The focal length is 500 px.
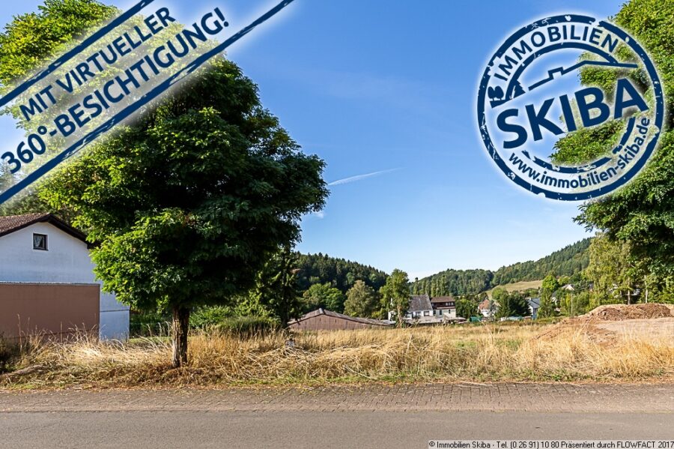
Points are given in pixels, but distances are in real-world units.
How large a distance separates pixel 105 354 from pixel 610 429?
9192 mm

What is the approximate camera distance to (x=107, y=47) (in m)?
8.68

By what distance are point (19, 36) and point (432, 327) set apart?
10.3 m

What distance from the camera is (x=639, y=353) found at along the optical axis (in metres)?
9.05

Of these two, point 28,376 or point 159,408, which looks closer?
point 159,408

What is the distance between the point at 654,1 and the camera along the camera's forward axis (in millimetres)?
11953

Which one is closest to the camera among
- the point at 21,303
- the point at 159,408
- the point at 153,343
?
the point at 159,408

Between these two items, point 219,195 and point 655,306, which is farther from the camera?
point 655,306

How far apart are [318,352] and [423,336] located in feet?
7.26

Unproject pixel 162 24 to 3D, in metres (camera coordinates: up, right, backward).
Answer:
(3.48, -3.04, -8.76)

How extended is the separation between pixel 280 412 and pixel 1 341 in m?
8.08

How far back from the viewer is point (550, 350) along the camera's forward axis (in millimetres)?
9656

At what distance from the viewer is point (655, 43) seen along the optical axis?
458 inches

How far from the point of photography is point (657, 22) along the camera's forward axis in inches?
466

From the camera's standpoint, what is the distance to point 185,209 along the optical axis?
951 cm

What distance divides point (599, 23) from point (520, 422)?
29.7 feet

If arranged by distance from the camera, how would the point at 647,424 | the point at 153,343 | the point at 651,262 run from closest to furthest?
1. the point at 647,424
2. the point at 153,343
3. the point at 651,262

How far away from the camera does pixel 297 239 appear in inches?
413

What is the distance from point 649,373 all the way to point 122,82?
10386 mm

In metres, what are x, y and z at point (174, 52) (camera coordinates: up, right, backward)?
(3.04, -2.87, -8.88)

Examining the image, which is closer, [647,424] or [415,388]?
[647,424]

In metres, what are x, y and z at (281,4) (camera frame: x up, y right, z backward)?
(3.33, -0.83, -7.62)

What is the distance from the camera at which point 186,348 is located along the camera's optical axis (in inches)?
395
